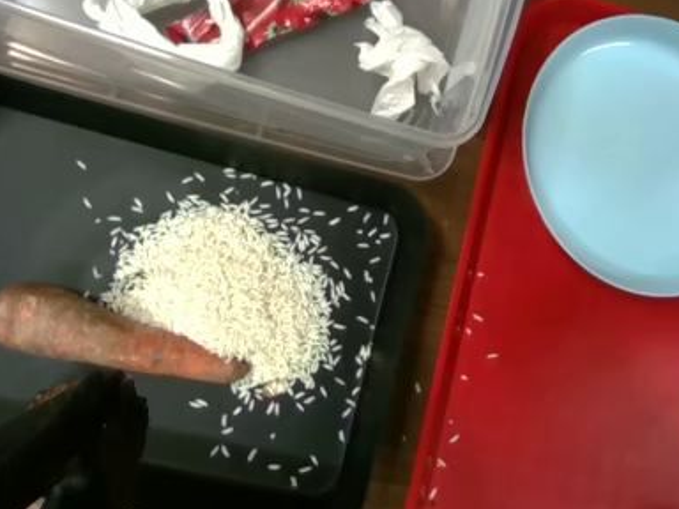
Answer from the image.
Want the carrot farther from the image centre? Push it from which side, right or left?
Right
Which direction, left or right, do you sweep the carrot to get it farther from the gripper, as the camera sees it?
Left
